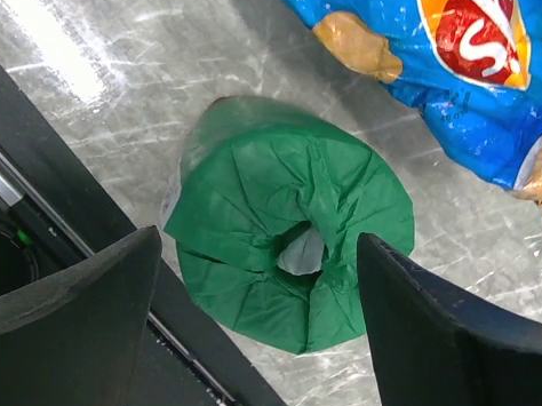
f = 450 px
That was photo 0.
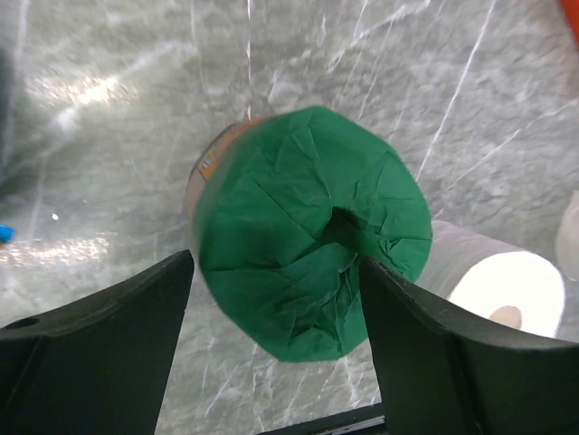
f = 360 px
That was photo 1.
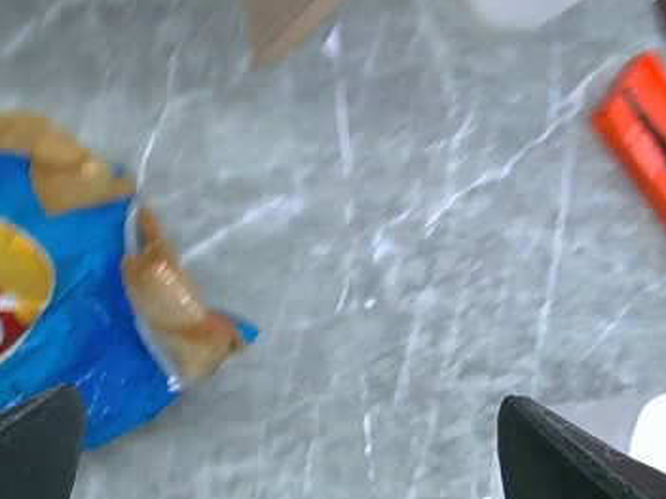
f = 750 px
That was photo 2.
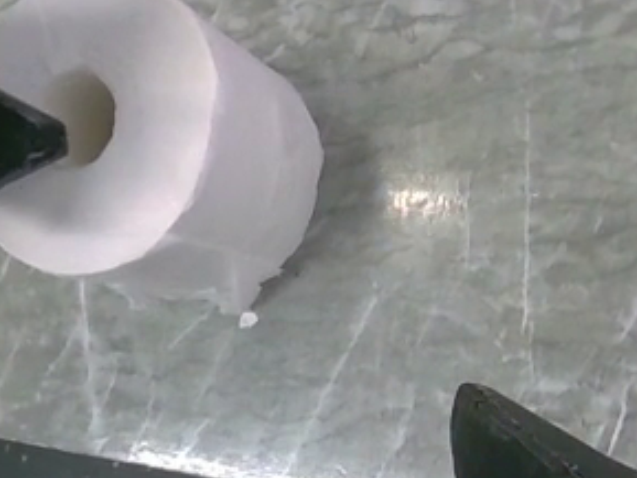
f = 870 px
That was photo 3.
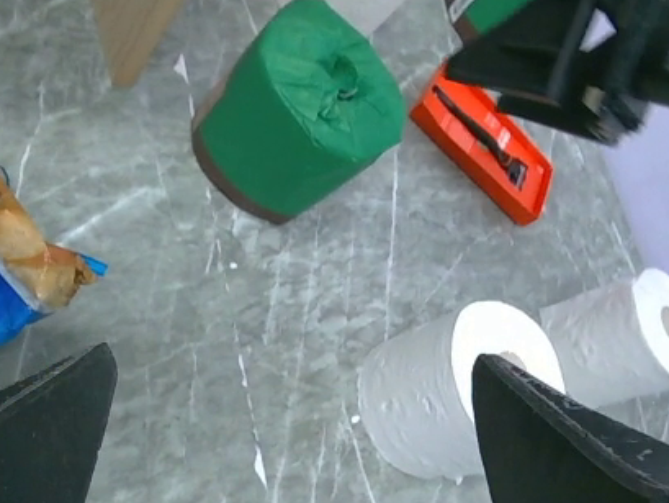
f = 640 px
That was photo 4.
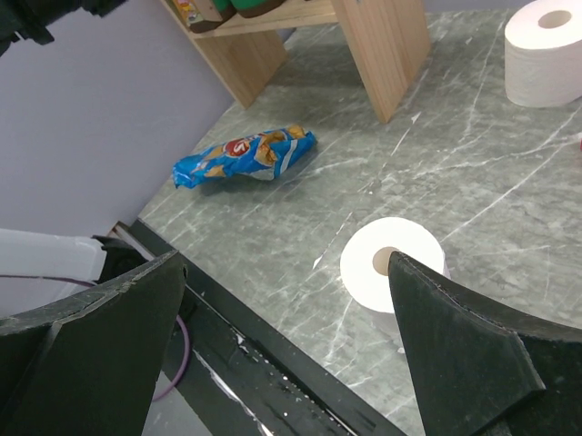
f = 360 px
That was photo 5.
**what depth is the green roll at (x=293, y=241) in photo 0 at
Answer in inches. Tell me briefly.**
Close to 7.8 inches.

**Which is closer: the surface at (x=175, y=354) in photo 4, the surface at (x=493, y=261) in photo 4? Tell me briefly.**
The nearer one is the surface at (x=175, y=354) in photo 4.

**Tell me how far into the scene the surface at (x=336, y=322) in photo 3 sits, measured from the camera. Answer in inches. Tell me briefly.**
14.4 inches, roughly.

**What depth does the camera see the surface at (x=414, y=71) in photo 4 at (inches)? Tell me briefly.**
26.7 inches.

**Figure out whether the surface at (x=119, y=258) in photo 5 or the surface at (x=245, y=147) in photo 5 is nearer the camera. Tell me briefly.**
The surface at (x=119, y=258) in photo 5 is nearer the lens.

